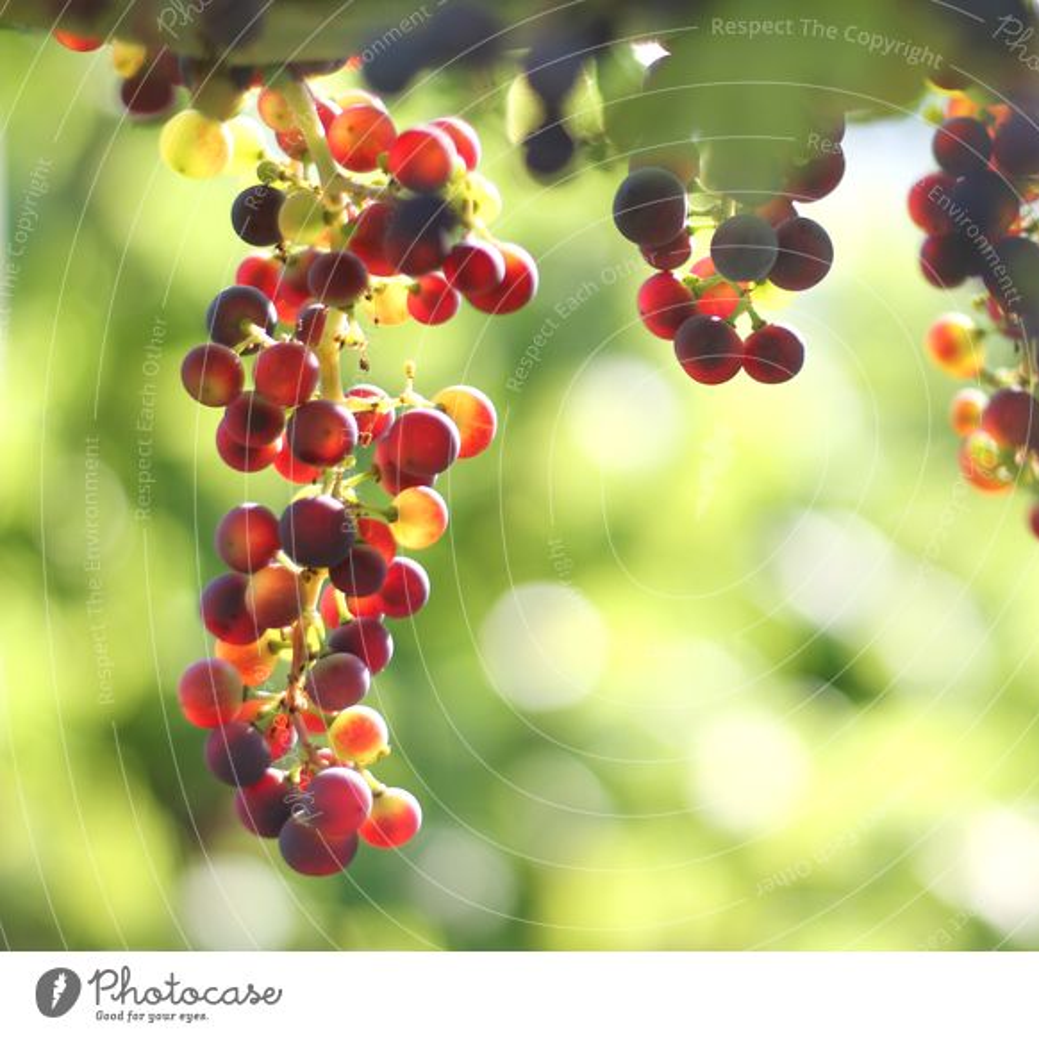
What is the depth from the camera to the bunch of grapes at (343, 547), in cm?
107.0
